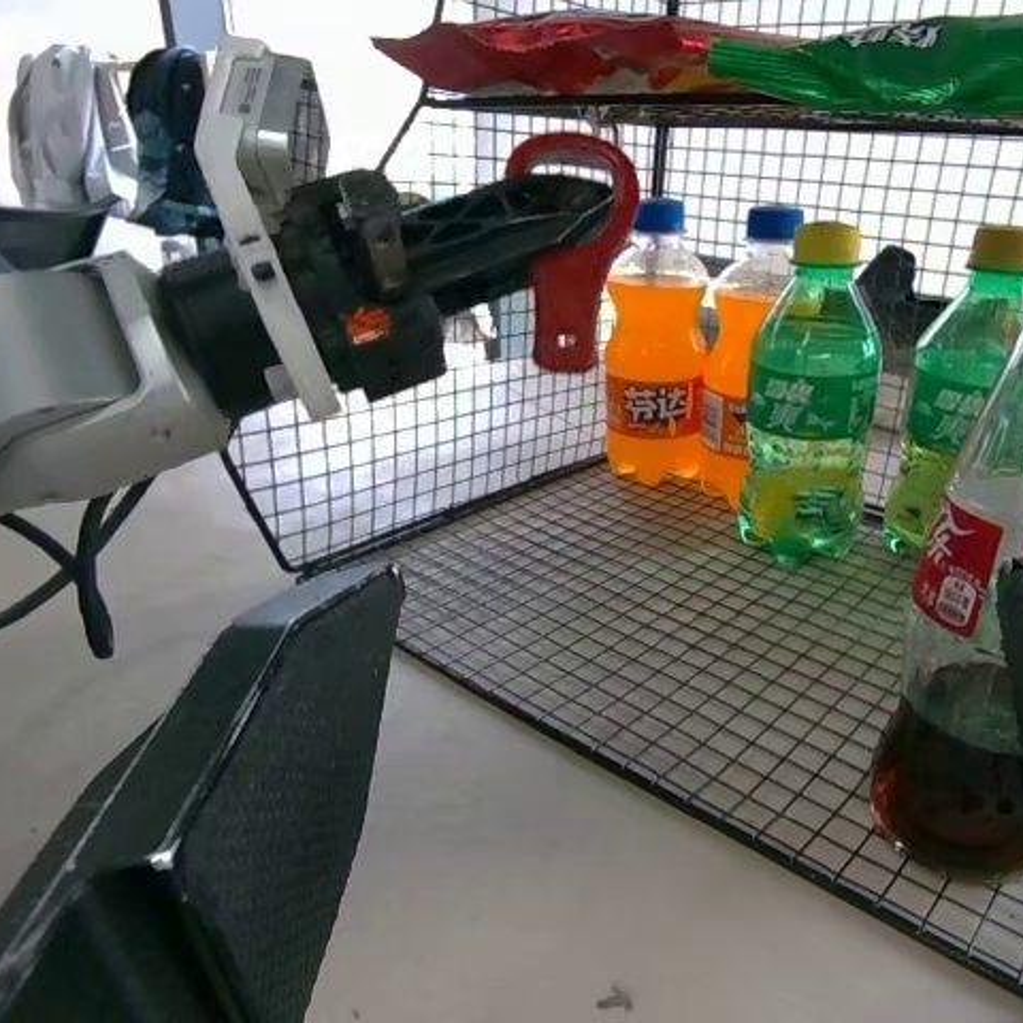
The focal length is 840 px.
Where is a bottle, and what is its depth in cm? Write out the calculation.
Location: (817, 352)
Edge pixels: (789, 566), (834, 223)
Apparent size = √((834 - 789)² + (566 - 223)²) = 346 px
True size ≈ 15.8 cm
Depth = focal length × true size / apparent size = 840 × 15.8 / 346 = 38.4 cm
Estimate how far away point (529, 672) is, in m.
0.318
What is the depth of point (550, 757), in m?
0.279
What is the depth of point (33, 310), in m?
0.217
